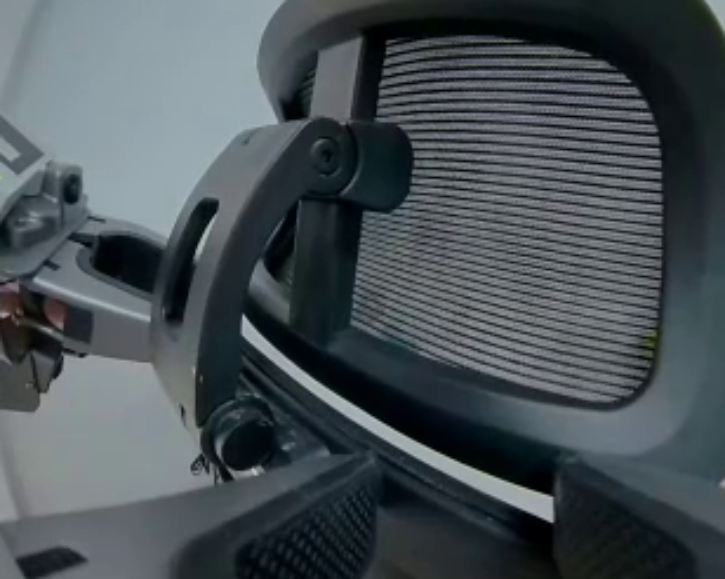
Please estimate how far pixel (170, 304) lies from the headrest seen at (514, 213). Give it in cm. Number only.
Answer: 13.1
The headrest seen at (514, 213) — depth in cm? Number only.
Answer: 10.0
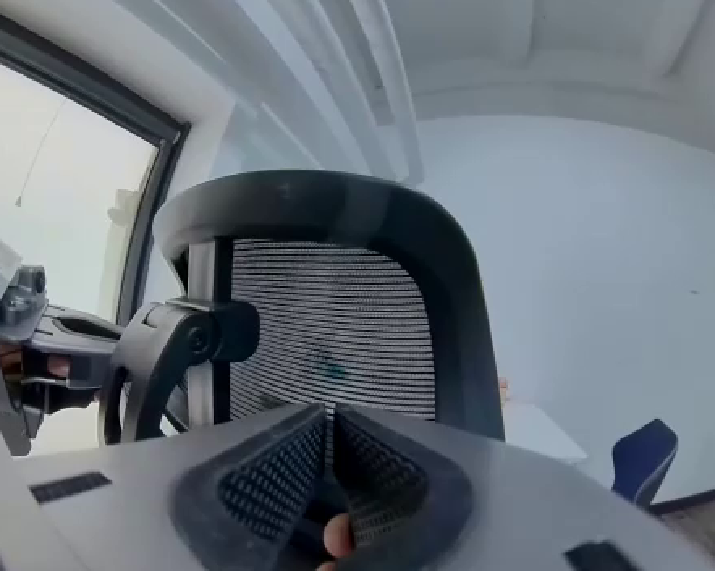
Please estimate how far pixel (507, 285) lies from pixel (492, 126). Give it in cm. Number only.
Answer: 103.8
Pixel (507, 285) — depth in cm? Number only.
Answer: 117.7
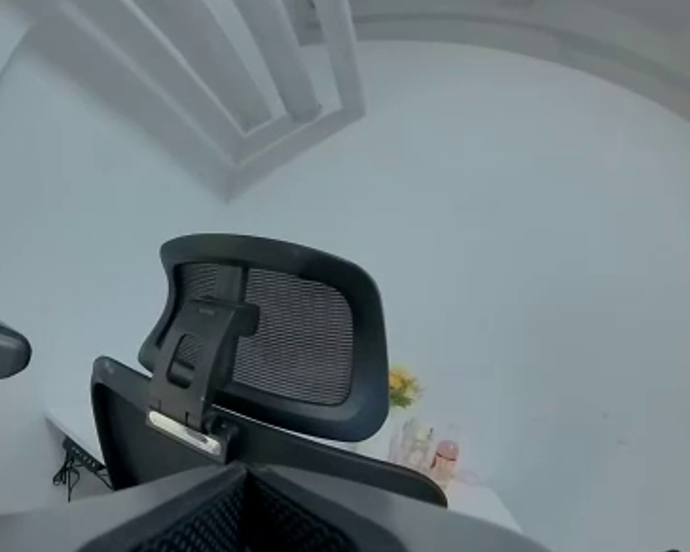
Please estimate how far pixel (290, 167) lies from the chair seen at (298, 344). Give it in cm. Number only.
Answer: 99.3
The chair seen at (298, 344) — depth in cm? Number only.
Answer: 27.0
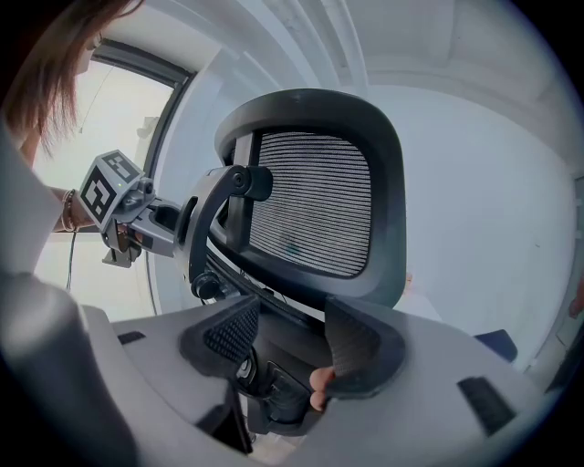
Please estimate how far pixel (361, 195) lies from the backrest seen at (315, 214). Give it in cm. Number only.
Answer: 4.0
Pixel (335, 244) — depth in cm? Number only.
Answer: 10.7
